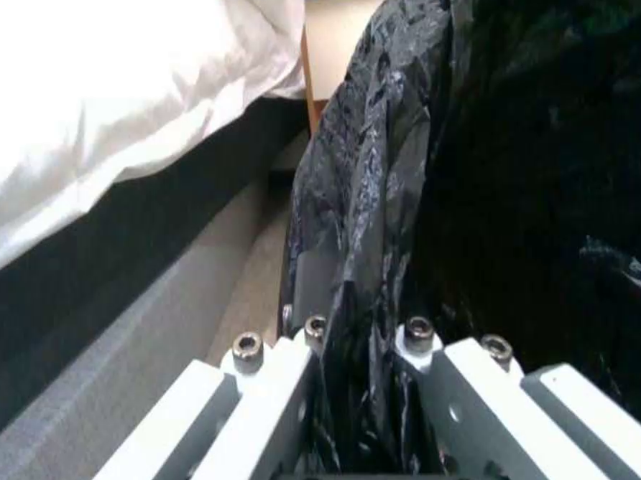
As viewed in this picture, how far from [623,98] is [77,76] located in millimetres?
380

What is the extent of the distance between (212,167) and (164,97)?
0.162 metres

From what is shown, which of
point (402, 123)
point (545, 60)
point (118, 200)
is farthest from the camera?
point (118, 200)

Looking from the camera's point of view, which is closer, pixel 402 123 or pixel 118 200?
pixel 402 123

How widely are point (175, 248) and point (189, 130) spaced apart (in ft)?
0.444

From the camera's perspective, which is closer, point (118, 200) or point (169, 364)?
point (118, 200)

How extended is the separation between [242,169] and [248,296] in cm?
21.6

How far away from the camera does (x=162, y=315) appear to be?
47.8cm

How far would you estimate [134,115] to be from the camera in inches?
14.08

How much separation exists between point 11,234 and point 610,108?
0.392 m

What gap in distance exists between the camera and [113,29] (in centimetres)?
33.2

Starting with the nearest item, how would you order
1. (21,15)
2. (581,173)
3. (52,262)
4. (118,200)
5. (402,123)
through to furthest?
(402,123) < (581,173) < (21,15) < (52,262) < (118,200)

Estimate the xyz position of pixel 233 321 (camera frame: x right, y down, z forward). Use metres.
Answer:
(-0.171, 0.120, 0.692)

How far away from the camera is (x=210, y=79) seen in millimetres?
462

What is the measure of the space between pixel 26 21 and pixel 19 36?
0.013 metres

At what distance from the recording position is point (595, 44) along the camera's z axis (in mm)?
151

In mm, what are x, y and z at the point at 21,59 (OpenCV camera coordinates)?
(-225, -102, 264)

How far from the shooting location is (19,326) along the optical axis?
12.41 inches

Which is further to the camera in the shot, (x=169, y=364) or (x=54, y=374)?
(x=169, y=364)

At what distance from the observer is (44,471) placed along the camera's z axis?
0.320m

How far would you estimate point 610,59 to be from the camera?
15.4 cm

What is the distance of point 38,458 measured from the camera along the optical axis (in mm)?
316

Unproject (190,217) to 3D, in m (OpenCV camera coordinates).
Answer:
(-0.194, -0.025, 0.522)
